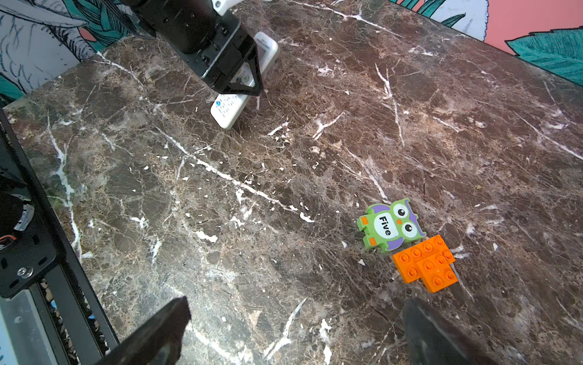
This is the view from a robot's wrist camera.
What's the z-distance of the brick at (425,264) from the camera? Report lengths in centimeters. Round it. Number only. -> 23
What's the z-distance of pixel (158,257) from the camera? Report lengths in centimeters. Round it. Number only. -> 28
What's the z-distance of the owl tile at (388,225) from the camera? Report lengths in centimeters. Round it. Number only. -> 26
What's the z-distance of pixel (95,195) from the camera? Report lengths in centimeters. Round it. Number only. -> 33
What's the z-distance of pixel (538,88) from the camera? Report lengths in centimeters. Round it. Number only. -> 35
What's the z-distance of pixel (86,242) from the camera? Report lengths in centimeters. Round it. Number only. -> 30
